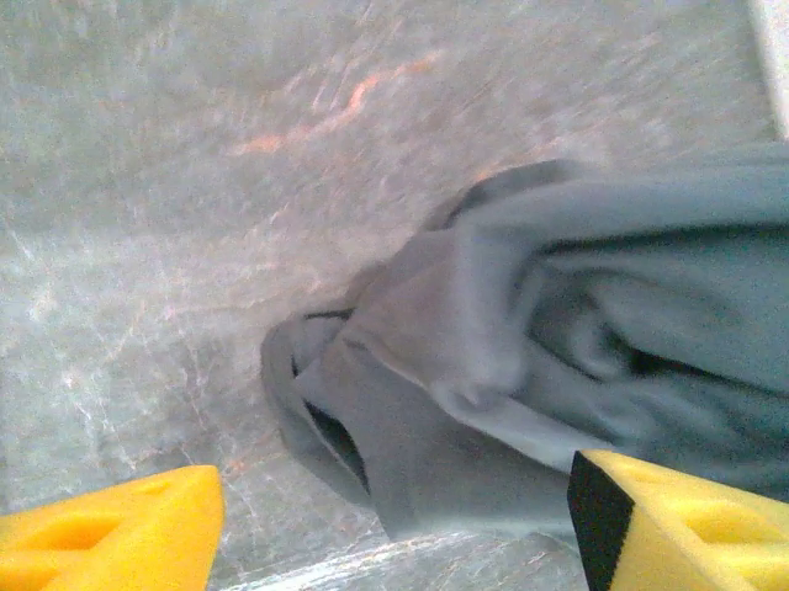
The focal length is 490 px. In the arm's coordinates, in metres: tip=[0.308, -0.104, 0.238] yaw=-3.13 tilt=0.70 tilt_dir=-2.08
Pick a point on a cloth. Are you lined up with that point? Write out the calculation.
Cloth: at (576, 308)
Going straight down, the gripper lands at: (258, 403)
Error right in the image ≈ 0.092 m
Error up in the image ≈ 0.042 m
Image right, in the arm's axes = (cos(yaw), sin(yaw)) = (cos(-3.13), sin(-3.13)) = (-1.000, -0.012)
Image up, in the arm's axes = (-sin(yaw), cos(yaw)) = (0.012, -1.000)
Move = error right × image right + error up × image up = 0.092 × (-1.000, -0.012) + 0.042 × (0.012, -1.000) = (-0.091, -0.043) m
New position = tip + move = (0.308, -0.104) + (-0.091, -0.043) = (0.217, -0.147) m
Distance to move = √((-0.091)² + (-0.043)²) = 0.101 m
Lined up (within 0.02 m)? 0.101 ≥ 0.02, so no
